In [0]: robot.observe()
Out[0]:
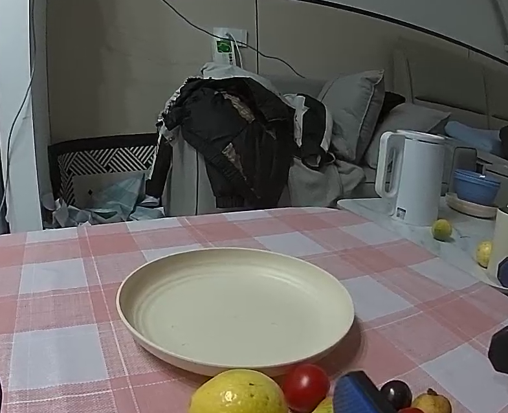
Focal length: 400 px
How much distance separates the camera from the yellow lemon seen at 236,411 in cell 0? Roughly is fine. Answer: about 0.17 meters
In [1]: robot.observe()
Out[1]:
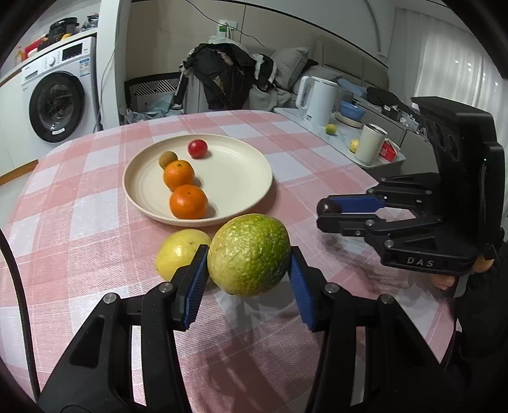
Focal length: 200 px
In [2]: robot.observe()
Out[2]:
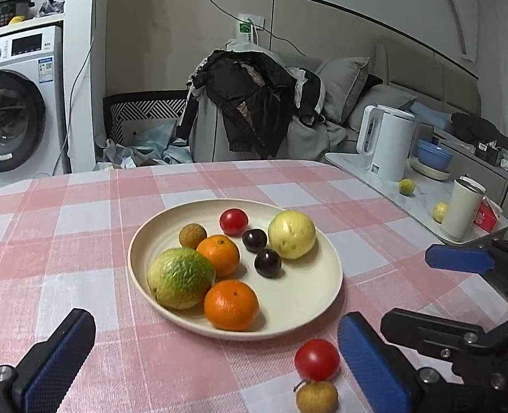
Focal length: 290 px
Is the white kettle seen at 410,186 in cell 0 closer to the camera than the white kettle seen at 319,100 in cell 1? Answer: no
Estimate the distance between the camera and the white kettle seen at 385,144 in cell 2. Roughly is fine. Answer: about 0.82 meters
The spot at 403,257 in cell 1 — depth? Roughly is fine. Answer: about 0.10 meters
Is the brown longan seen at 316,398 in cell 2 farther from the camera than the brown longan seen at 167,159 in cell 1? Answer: no
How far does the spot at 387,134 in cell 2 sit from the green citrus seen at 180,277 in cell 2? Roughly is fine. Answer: about 0.82 meters
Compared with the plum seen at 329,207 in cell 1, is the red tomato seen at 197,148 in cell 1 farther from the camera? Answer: yes
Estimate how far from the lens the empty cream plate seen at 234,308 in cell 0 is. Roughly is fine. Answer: about 0.34 meters
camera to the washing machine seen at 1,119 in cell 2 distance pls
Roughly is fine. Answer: about 0.98 meters
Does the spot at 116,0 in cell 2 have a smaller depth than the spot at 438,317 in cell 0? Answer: no
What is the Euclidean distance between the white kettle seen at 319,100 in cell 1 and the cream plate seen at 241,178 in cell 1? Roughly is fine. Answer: about 0.70 meters
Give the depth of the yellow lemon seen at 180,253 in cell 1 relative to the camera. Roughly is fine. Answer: about 0.13 meters
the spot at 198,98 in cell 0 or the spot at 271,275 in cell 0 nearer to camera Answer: the spot at 271,275 in cell 0
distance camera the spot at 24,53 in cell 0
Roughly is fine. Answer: about 1.09 meters
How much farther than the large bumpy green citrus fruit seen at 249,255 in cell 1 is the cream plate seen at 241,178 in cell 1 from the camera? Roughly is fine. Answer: about 0.18 meters
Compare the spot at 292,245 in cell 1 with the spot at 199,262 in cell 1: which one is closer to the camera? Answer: the spot at 199,262 in cell 1
